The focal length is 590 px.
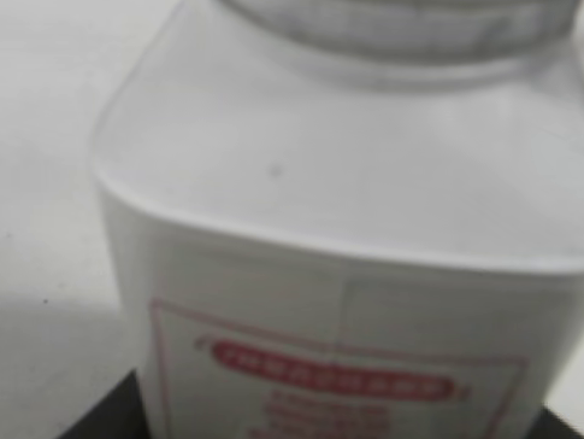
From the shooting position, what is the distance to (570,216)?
7.68 inches

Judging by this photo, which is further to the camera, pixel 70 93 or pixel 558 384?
pixel 70 93

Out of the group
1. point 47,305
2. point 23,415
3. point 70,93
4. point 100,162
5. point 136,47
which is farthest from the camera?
point 136,47

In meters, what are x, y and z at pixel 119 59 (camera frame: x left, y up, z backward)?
(0.069, 0.064, -0.239)

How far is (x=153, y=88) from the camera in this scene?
0.714 feet

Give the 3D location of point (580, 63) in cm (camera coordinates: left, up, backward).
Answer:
(-13.8, 7.5, -28.3)

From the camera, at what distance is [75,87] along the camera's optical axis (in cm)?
22.1

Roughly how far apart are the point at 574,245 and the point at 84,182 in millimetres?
152

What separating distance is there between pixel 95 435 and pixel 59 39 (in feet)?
0.685

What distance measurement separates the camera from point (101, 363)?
14.1cm

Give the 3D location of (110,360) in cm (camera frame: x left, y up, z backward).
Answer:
(4.3, -3.3, -14.2)

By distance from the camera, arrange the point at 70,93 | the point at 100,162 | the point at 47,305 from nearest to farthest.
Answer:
1. the point at 47,305
2. the point at 100,162
3. the point at 70,93

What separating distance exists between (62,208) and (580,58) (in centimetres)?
24.7

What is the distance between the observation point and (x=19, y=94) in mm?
214

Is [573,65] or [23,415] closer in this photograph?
[23,415]

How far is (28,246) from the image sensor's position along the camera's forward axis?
0.537 ft

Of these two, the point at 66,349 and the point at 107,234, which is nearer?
the point at 66,349

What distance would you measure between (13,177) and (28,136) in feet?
0.067

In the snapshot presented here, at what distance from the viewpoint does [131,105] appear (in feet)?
0.688

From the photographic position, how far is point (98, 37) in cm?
25.0

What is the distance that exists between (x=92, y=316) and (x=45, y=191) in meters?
0.051

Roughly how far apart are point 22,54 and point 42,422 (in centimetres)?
15.8

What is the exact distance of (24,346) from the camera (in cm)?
14.2
